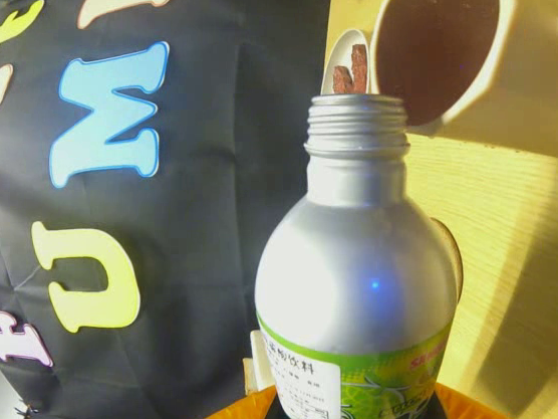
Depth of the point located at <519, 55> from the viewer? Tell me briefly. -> The depth of the point located at <519, 55> is 5 centimetres.
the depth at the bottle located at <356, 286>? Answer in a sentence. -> The picture puts the bottle located at <356, 286> at a depth of 7 centimetres.
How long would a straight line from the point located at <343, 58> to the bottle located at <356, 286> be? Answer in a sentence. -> distance from the point located at <343, 58> to the bottle located at <356, 286> is roughly 45 centimetres
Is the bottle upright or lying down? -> Upright
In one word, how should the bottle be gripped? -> Gently
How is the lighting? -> It is bright, with a strong glare on the wood surface and shiny highlights on the metal.
